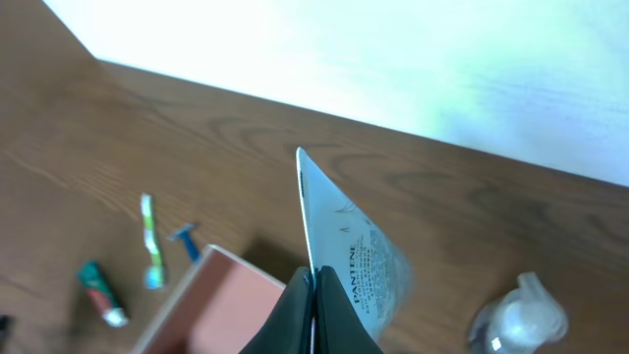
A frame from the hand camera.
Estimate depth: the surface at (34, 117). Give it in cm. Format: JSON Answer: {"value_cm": 83.3}
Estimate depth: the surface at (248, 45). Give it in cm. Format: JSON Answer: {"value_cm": 58.1}
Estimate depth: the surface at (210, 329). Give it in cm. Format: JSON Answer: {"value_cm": 48.4}
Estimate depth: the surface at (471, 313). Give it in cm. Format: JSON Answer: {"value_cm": 43.6}
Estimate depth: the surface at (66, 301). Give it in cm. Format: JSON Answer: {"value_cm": 55.0}
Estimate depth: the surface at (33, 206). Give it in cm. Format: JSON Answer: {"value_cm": 67.7}
